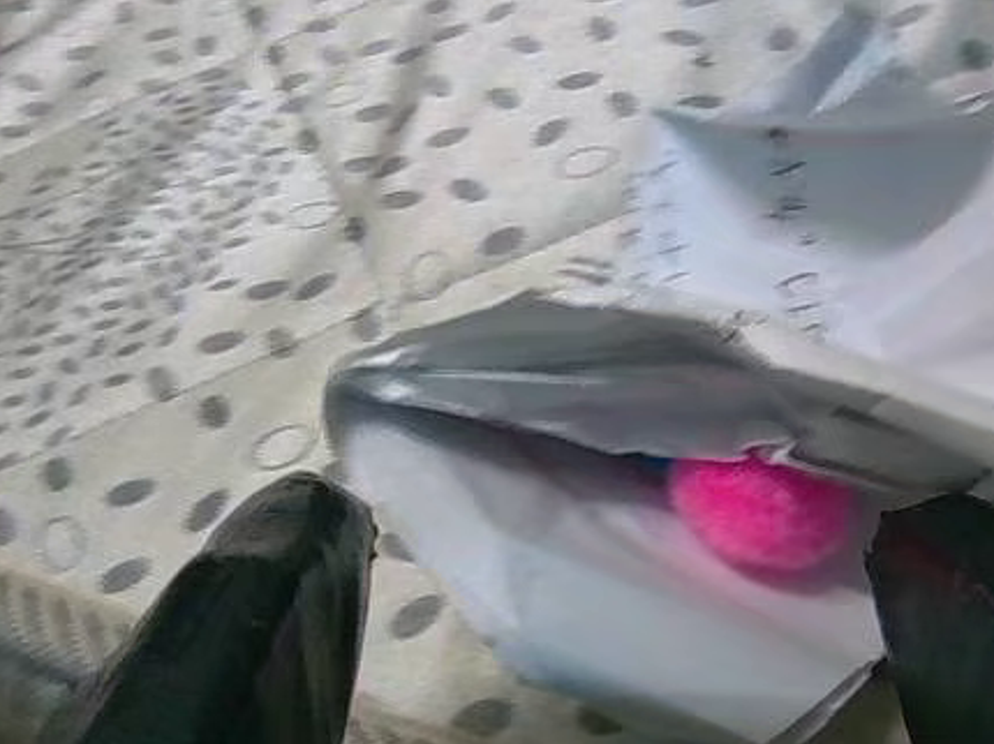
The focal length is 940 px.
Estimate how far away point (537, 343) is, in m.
0.101
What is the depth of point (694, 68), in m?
0.188
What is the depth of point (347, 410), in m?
0.109
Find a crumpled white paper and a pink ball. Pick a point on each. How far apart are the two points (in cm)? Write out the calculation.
Crumpled white paper: pixel (733, 435), depth: about 10.3 cm
Pink ball: pixel (761, 511), depth: about 10.4 cm
Offset in the image plane: about 0.9 cm
Depth offset = 10.4 - 10.3 = 0.1 cm
Straight-line distance = sqrt(offset in the image plane^2 + depth offset^2) = sqrt(0.9^2 + 0.1^2) = 0.9 cm
